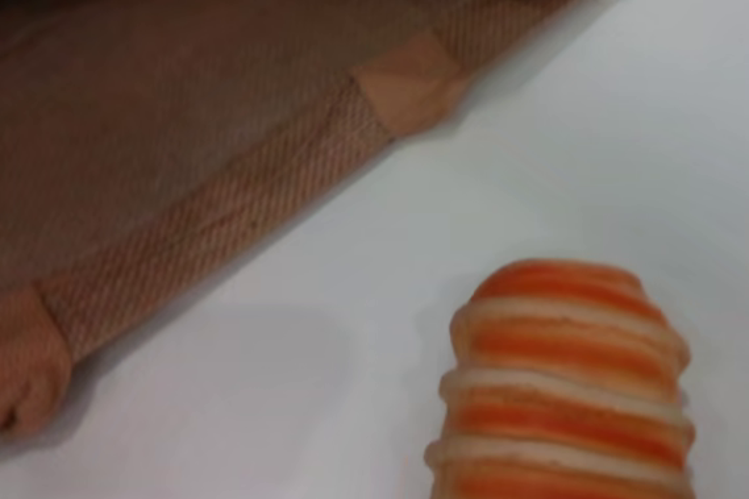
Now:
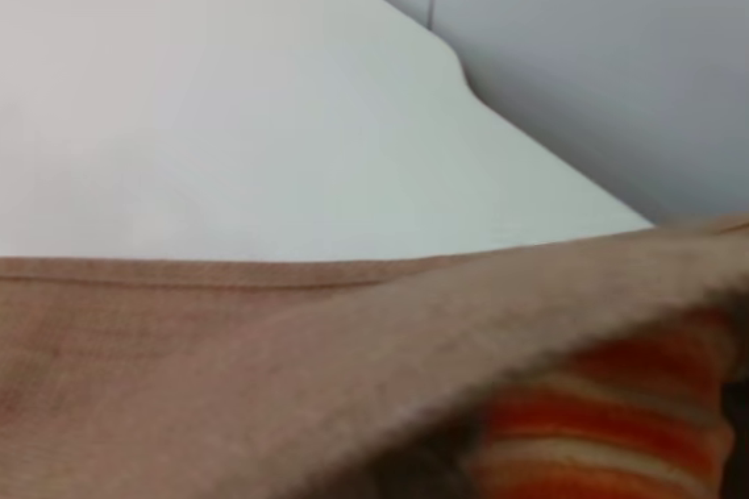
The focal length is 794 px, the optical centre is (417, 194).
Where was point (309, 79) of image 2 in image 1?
out of view
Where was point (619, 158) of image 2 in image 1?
out of view
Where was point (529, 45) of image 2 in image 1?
out of view
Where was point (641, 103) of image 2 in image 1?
out of view
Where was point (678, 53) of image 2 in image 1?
out of view
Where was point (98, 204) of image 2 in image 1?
out of view
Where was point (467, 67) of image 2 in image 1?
out of view
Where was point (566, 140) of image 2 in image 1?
out of view
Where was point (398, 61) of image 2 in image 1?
out of view
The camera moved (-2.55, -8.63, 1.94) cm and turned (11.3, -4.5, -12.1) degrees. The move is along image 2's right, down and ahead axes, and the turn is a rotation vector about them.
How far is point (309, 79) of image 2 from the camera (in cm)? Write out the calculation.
In image 1: out of view, so can't triangulate
Depth ≈ 48.3 cm
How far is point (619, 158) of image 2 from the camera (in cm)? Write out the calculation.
In image 1: out of view, so can't triangulate
Depth ≈ 43.1 cm
